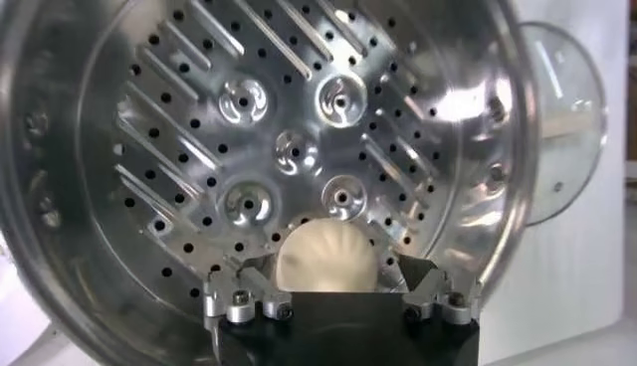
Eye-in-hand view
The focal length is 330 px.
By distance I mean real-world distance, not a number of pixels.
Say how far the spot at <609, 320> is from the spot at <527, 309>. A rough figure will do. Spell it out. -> Twenty centimetres
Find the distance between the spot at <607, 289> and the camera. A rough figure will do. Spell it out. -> Fifty-eight centimetres
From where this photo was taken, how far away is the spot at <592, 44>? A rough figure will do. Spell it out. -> Fifty-two centimetres
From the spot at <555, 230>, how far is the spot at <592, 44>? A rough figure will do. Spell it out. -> Thirty centimetres
